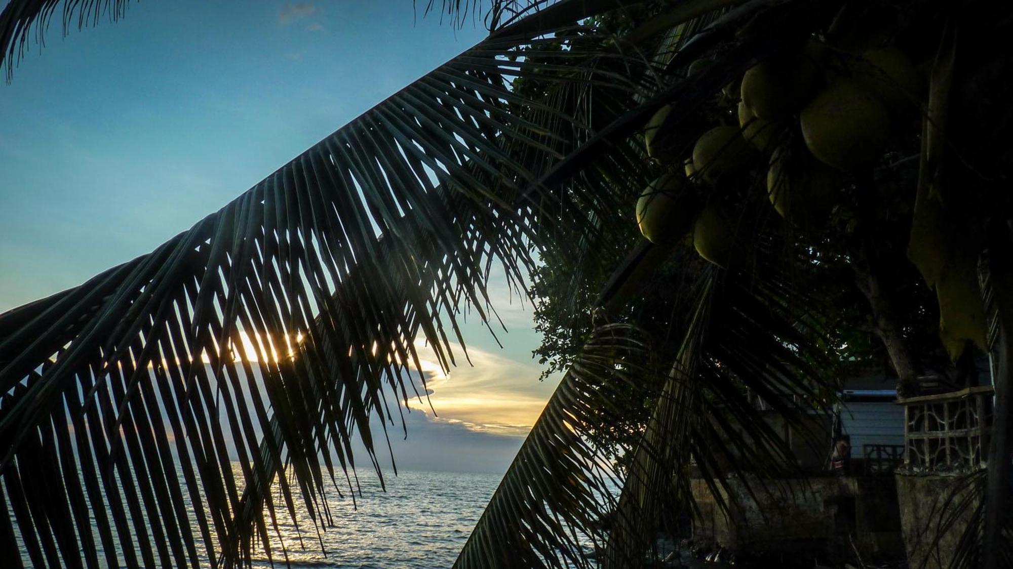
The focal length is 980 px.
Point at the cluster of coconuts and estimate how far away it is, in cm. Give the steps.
Pixel: (766, 115)
Opposite edges: (638, 222), (911, 63)
Size in the image = √((911 − 638)² + (222 − 63)²) = 316 px
Physical size ≈ 76.4 cm
Distance = focal length × physical size ÷ size in the image = 980 × 76.4 ÷ 316 = 236.9 cm
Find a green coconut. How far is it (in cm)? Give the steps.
Pixel: (846, 126)
Opposite edges: (817, 94), (874, 161)
Size in the image = √((874 − 817)² + (161 − 94)²) = 88 px
Physical size ≈ 20.8 cm
Distance = focal length × physical size ÷ size in the image = 980 × 20.8 ÷ 88 = 231.6 cm
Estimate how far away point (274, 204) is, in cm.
255.5
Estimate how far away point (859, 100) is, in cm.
232.6
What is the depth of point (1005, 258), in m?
2.452
